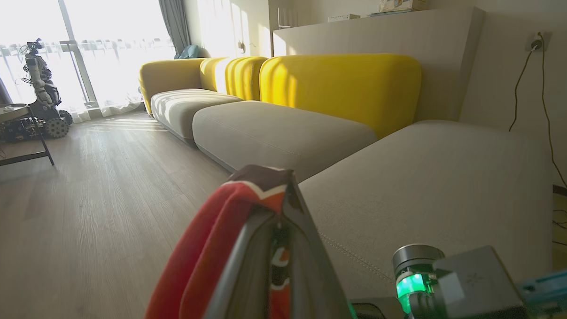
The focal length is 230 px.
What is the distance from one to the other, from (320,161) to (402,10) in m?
1.165

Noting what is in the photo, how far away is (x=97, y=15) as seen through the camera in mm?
2802

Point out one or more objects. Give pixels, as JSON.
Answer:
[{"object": "red cloth", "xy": [206, 261]}, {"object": "low table", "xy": [9, 112]}]

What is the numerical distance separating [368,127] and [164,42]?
3.489m

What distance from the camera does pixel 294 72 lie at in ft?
5.153

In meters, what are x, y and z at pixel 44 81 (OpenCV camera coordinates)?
(-2.521, -0.826, 2.279)

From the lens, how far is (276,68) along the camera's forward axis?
171.0 cm

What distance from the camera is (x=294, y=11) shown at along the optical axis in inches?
85.28

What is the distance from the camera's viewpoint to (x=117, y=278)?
817 mm

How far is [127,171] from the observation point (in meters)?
1.577

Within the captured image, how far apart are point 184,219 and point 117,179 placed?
744 mm

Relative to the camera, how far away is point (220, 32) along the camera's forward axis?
2795 millimetres

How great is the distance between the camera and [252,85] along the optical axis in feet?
6.503

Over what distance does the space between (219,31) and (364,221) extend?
303.2 cm

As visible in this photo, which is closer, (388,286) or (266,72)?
(388,286)

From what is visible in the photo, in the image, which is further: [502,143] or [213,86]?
[213,86]

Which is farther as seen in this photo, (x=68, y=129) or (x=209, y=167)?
(x=68, y=129)

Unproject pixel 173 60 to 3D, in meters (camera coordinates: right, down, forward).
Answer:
(-1.280, -1.143, 2.596)
